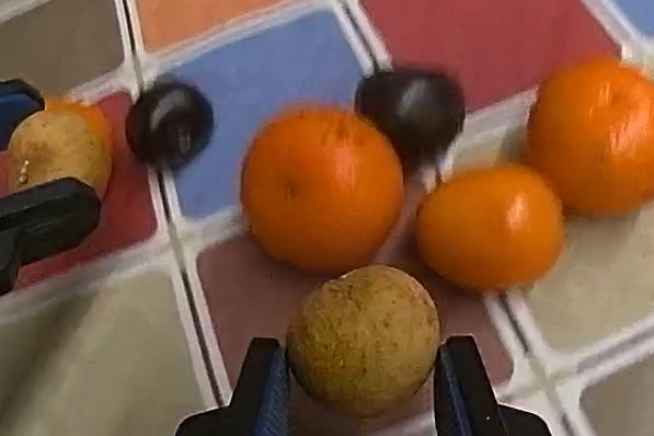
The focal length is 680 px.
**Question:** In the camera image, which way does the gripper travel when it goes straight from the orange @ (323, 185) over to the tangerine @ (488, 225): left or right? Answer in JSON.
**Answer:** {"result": "right"}

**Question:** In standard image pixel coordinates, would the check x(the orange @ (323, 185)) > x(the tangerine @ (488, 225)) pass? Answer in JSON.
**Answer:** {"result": "no"}

